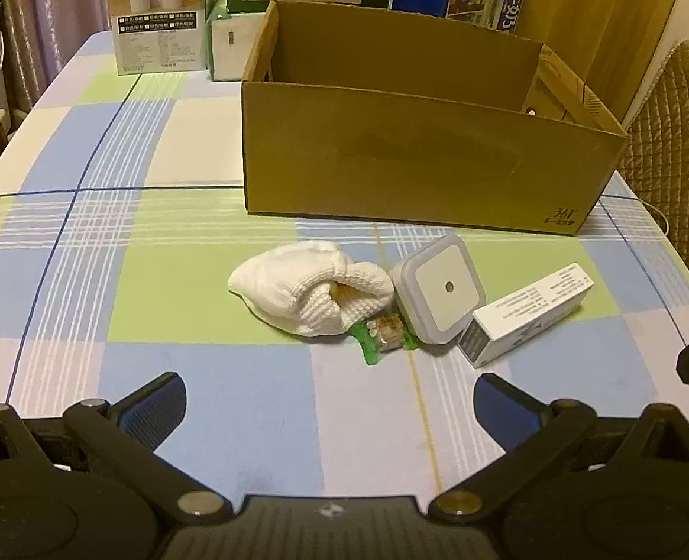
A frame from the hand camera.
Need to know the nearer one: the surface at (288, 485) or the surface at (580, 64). surface at (288, 485)
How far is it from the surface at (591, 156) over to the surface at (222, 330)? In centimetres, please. 33.6
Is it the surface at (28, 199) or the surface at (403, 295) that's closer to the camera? surface at (403, 295)
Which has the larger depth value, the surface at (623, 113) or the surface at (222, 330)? surface at (623, 113)
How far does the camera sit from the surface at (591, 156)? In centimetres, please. 33.4
